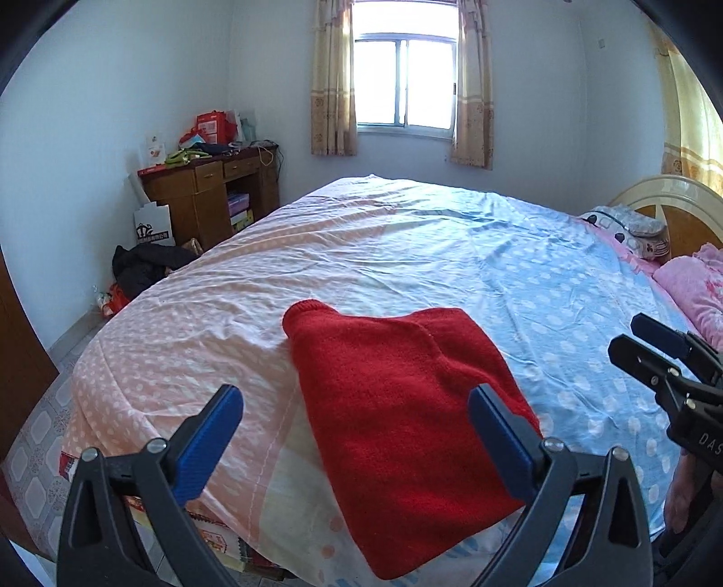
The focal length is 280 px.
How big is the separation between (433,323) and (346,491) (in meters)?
0.19

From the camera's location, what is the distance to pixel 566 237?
77.5 cm

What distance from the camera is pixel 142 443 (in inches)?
7.19

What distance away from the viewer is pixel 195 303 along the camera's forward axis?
1.204 feet

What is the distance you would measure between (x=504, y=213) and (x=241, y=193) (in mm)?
1907

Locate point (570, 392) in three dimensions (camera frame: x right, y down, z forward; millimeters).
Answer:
(265, 103, 248)

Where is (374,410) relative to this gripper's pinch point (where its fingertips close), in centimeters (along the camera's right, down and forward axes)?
(1.7, 4.6, 7.6)

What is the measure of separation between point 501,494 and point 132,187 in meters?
2.17

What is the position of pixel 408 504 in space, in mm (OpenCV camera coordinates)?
(36, 127, 143)

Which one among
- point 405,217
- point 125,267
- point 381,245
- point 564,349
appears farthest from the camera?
point 125,267

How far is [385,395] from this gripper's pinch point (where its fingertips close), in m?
0.10

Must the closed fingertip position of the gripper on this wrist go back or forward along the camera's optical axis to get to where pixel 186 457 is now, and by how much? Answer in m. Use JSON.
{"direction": "back", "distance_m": 0.071}

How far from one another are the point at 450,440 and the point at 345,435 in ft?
0.26

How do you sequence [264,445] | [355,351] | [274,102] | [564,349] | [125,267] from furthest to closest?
[274,102] → [125,267] → [564,349] → [355,351] → [264,445]

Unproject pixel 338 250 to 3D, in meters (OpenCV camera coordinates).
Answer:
(-0.030, -0.113, 0.543)

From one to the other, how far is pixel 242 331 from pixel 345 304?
0.15 m

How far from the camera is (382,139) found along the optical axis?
1954mm

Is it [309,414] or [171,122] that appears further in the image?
[171,122]

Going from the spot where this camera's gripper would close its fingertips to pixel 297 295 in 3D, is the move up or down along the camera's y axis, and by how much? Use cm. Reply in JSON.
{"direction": "up", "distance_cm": 5.3}

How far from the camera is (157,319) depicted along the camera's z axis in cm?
33.3

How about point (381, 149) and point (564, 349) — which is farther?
point (381, 149)

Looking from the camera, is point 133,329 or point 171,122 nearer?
point 133,329

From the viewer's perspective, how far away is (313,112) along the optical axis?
1828mm

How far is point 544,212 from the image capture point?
43.32 inches

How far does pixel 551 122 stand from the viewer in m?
1.43

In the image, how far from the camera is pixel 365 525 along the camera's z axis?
0.455ft

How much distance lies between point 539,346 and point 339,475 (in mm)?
311
